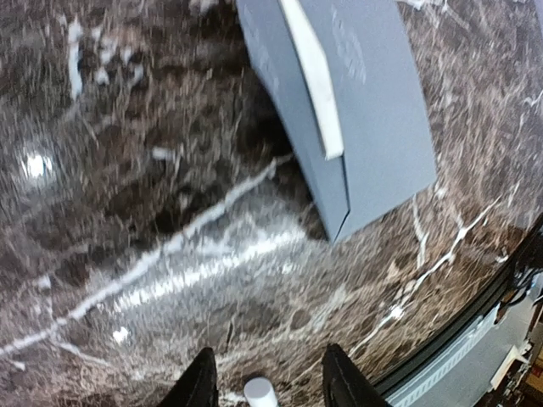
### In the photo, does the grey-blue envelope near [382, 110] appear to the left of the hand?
no

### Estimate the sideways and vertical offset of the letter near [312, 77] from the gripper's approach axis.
right: 2.4 cm, then up: 9.1 cm

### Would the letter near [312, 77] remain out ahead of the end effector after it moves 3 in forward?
yes

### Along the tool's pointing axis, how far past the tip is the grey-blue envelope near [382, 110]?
12.2 cm

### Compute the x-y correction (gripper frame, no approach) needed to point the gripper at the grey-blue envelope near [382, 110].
right: 7.4 cm, then up: 7.3 cm

